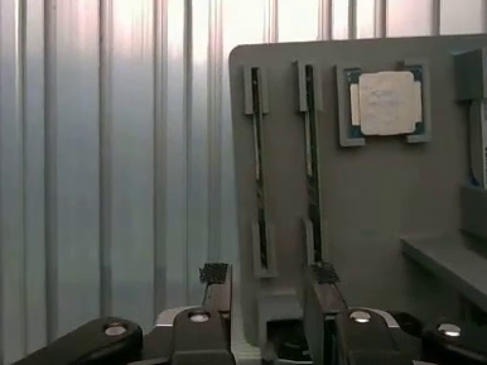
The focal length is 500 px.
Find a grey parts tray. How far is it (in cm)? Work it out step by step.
Pixel: (316, 178)
Opposite edges: (237, 195), (465, 183)
Size in pixels = sqrt((465 - 237)**2 + (195 - 183)**2) = 228 px
Real size ~ 16.4 cm
Depth = focal length * real size / size in pixels = 500 * 16.4 / 228 = 36.0 cm
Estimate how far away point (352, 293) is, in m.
0.353
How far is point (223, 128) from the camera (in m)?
0.362
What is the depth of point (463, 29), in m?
0.362
